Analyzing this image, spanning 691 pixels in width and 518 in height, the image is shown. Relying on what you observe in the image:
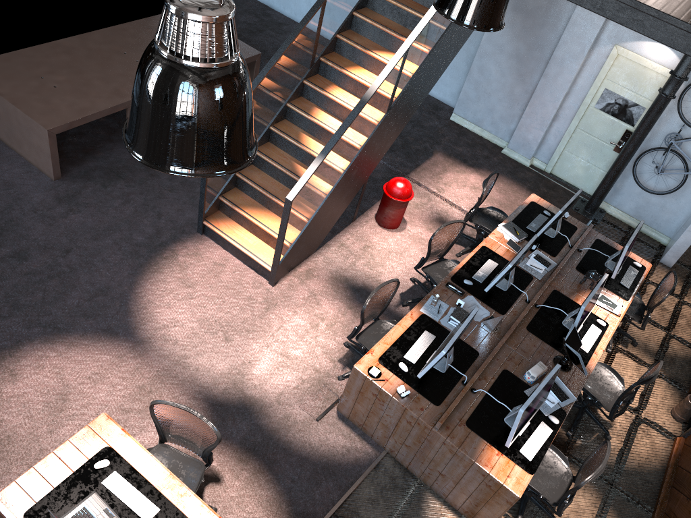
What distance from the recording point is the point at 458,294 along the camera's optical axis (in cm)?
635

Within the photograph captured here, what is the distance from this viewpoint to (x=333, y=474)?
5.39 meters

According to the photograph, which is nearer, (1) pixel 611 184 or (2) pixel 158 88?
(2) pixel 158 88

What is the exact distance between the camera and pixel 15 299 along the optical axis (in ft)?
19.4

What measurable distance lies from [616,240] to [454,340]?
17.0 feet

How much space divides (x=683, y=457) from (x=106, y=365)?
19.3 ft

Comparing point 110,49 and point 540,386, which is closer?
point 540,386

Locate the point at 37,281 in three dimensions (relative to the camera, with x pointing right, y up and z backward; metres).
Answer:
(-3.16, -0.23, -6.14)

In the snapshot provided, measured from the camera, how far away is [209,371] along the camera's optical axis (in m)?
5.84

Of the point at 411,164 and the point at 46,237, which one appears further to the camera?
the point at 411,164

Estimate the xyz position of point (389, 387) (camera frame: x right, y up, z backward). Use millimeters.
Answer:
(385, -1137, -5292)

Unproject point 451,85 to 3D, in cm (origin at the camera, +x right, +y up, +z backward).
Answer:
(189, 311, -1070)

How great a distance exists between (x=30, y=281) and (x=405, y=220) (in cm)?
462

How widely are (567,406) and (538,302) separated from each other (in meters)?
1.30

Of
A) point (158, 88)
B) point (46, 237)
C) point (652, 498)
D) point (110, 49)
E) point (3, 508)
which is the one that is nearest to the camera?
point (158, 88)

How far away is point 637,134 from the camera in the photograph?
27.7 ft

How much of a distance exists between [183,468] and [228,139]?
3545mm

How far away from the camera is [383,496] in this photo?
535cm

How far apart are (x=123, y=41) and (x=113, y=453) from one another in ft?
20.6

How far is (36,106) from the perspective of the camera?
22.9 feet

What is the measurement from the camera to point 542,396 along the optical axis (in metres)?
5.18

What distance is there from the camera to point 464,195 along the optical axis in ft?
29.4

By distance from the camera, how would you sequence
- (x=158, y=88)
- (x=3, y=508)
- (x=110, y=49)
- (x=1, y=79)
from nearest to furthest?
(x=158, y=88), (x=3, y=508), (x=1, y=79), (x=110, y=49)
